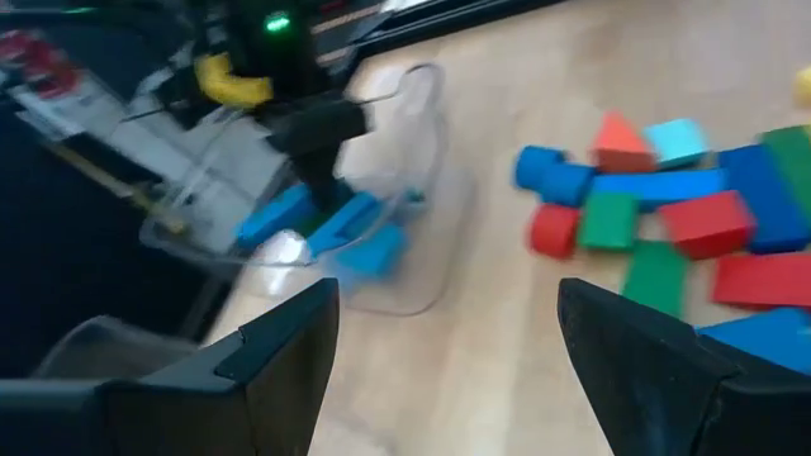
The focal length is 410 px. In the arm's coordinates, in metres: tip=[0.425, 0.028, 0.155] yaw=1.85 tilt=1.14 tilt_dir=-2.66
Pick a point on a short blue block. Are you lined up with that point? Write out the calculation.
Short blue block: pixel (660, 189)
Where the gripper would land if it went straight down: (549, 453)
Offset right in the picture: about 0.103 m
Offset up in the picture: about 0.136 m
Picture right, in the arm's axes = (cos(yaw), sin(yaw)) = (cos(1.85), sin(1.85)) = (-0.276, 0.961)
Picture up, in the arm's axes = (-sin(yaw), cos(yaw)) = (-0.961, -0.276)
Move = offset right * picture right + offset up * picture up = 0.103 * (-0.276, 0.961) + 0.136 * (-0.961, -0.276) = (-0.159, 0.061) m
Target = tip + move = (0.425, 0.028) + (-0.159, 0.061) = (0.266, 0.089) m
Distance to move = sqrt((-0.159)^2 + 0.061^2) = 0.170 m
Lined up (within 0.02 m)? 0.170 >= 0.02, so no
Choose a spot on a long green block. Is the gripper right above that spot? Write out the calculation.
Long green block: pixel (657, 270)
Where the gripper would land if it went straight down: (549, 453)
Offset right in the picture: about 0.082 m
Offset up in the picture: about 0.082 m
Picture right, in the arm's axes = (cos(yaw), sin(yaw)) = (cos(1.85), sin(1.85)) = (-0.276, 0.961)
Picture up, in the arm's axes = (-sin(yaw), cos(yaw)) = (-0.961, -0.276)
Move = offset right * picture right + offset up * picture up = 0.082 * (-0.276, 0.961) + 0.082 * (-0.961, -0.276) = (-0.101, 0.056) m
Target = tip + move = (0.425, 0.028) + (-0.101, 0.056) = (0.324, 0.084) m
Distance to move = sqrt((-0.101)^2 + 0.056^2) = 0.115 m
Lined up (within 0.02 m)? 0.115 >= 0.02, so no
